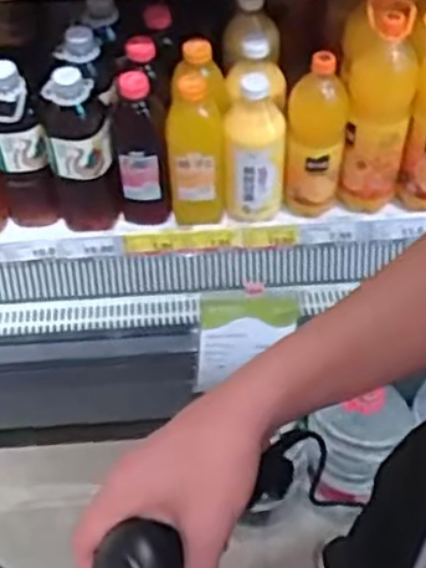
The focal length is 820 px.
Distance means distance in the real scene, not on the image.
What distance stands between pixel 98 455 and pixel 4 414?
256 mm

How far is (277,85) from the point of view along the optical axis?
1301mm

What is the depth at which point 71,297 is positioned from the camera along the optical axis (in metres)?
1.360

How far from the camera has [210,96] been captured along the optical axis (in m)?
1.232

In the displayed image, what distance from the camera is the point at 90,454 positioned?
1613 millimetres

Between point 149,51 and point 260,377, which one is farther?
point 149,51

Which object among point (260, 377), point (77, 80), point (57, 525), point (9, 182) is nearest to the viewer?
point (260, 377)

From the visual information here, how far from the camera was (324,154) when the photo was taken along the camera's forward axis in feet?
4.167

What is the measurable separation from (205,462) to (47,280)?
94.0 cm

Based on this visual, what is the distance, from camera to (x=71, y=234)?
1352 mm

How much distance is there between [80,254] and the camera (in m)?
1.348

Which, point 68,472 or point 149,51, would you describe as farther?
point 68,472

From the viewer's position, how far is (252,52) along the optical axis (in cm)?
124.7

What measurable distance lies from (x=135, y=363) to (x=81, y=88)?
43.3cm

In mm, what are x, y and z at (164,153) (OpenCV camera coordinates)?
(-74, -199, 1246)

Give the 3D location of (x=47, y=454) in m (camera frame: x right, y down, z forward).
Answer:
(-0.317, 0.326, 1.607)

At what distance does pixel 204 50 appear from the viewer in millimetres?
1242

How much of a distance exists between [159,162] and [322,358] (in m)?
0.841

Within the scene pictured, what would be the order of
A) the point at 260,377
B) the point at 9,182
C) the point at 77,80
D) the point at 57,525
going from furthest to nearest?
1. the point at 57,525
2. the point at 9,182
3. the point at 77,80
4. the point at 260,377

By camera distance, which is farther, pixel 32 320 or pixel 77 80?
pixel 32 320

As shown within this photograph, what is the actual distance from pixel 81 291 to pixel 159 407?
9.76 inches

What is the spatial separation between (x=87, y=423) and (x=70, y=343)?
0.257m

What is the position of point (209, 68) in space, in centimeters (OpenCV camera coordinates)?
(-0.6, -33.4, 126.1)
